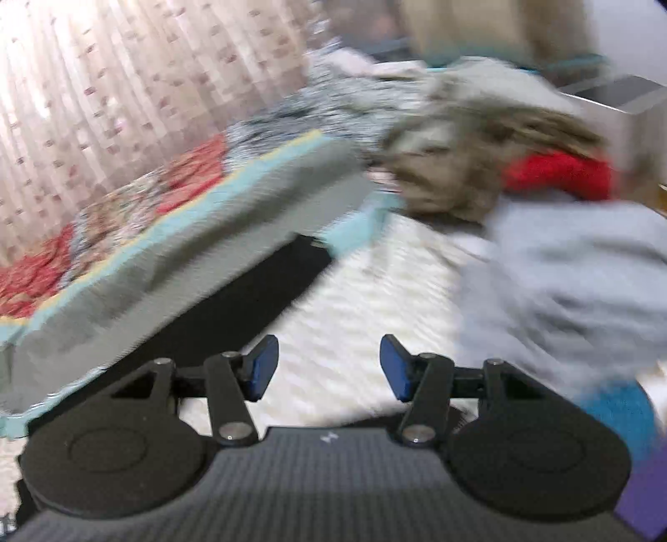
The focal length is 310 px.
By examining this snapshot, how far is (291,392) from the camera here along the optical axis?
0.312 metres

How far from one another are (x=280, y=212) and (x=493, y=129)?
457mm

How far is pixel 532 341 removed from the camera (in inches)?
8.09

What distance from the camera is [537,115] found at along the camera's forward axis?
0.804ft

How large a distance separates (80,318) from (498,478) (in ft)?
2.864

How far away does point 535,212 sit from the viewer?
256 millimetres

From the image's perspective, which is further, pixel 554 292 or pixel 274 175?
pixel 274 175

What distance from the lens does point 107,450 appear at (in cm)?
4.2

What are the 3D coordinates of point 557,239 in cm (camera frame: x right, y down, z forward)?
(18.9, -2.8, 21.0)

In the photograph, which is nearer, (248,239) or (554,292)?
(554,292)

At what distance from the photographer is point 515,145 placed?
0.872ft

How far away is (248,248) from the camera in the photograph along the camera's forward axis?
583mm

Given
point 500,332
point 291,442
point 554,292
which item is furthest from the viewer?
point 500,332

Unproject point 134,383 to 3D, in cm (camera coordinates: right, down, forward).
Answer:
(-5.7, 3.2, 7.4)

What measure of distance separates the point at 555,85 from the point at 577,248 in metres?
0.436

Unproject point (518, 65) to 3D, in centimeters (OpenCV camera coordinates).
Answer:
(35.3, -39.1, 41.2)

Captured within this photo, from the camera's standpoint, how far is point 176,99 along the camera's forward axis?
1.041 m

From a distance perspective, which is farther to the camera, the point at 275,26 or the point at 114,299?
the point at 275,26

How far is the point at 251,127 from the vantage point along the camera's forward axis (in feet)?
3.345

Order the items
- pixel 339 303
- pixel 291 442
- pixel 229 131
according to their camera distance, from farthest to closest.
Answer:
1. pixel 229 131
2. pixel 339 303
3. pixel 291 442

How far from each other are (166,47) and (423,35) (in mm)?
1026

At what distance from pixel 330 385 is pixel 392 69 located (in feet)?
2.472

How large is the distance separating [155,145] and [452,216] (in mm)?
1242
